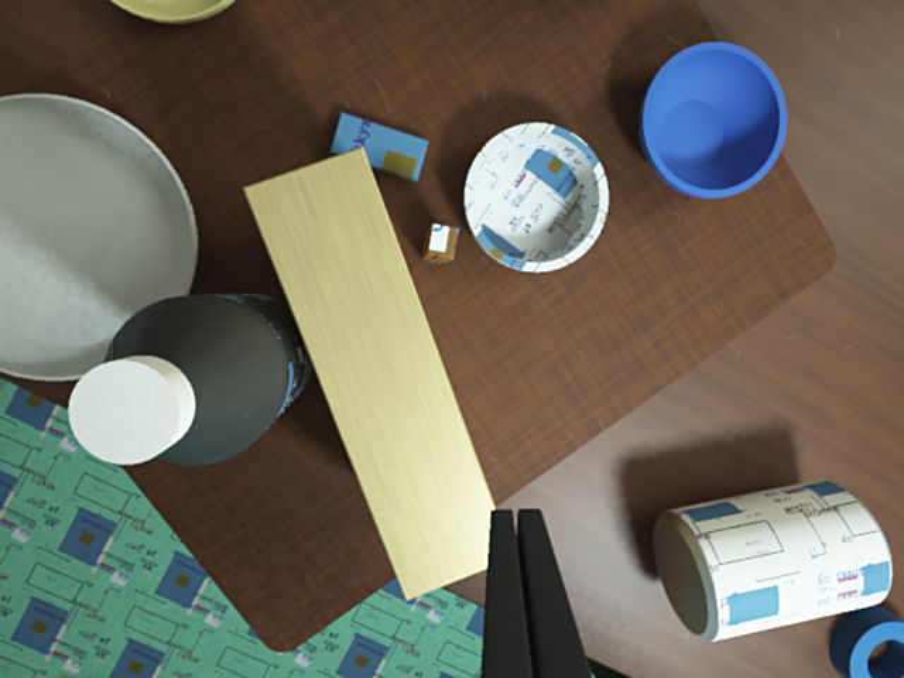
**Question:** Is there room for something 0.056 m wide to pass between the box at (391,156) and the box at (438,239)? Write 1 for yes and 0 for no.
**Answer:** 0

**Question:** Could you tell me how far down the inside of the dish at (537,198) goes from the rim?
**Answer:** About 0.022 m.

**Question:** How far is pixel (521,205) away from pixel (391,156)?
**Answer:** About 0.084 m.

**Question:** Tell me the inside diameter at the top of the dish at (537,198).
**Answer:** About 0.074 m.

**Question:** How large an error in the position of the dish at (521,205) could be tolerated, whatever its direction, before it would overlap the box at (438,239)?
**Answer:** About 0.011 m.

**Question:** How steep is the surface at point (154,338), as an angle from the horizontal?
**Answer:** About 62°.

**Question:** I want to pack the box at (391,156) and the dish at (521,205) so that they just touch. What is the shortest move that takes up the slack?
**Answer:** About 0.028 m.

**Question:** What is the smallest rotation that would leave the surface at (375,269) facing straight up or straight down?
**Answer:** About 0°.

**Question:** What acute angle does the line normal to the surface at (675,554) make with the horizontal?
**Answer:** About 0°.

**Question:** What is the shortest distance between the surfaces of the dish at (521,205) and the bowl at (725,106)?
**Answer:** About 0.027 m.

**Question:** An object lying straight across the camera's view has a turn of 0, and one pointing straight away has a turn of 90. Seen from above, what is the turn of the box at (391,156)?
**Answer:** About 17°.

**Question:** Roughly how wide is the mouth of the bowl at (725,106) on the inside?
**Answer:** About 0.079 m.

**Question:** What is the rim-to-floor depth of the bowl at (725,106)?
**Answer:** About 0.026 m.

